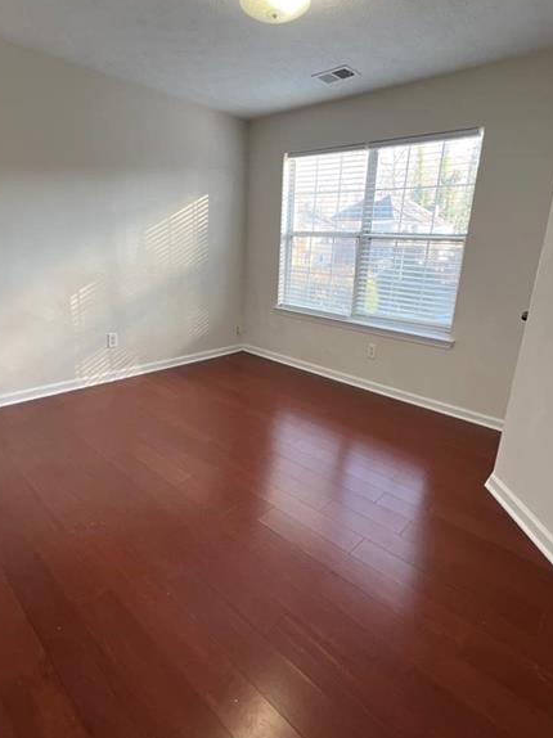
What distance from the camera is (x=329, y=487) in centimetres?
222

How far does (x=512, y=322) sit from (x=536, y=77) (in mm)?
1505

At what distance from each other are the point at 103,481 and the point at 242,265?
2.91 metres

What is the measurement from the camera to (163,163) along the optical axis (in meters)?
3.46

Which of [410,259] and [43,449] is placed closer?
[43,449]

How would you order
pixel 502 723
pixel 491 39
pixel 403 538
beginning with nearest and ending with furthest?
pixel 502 723
pixel 403 538
pixel 491 39

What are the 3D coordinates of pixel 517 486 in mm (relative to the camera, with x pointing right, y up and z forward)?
(1222, -593, 2110)

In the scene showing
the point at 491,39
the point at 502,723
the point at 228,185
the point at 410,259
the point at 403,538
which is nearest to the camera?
the point at 502,723

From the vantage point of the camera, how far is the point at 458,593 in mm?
1611

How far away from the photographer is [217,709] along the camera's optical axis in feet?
3.87

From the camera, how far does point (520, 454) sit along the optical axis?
6.90 feet

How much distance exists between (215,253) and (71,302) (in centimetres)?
151

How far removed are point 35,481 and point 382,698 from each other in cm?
185

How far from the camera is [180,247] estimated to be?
3.78 metres

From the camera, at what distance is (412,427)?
2.98 m

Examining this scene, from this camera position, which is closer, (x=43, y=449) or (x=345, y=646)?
(x=345, y=646)

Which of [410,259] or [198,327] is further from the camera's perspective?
[198,327]

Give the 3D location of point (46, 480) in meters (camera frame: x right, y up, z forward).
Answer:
(-1.21, -0.58, 2.14)

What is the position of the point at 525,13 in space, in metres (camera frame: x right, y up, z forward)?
(1.27, 1.82, 2.04)

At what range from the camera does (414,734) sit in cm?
115

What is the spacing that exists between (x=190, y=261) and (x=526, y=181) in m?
2.77

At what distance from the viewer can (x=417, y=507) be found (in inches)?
82.9

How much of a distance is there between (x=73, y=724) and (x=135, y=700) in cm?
16
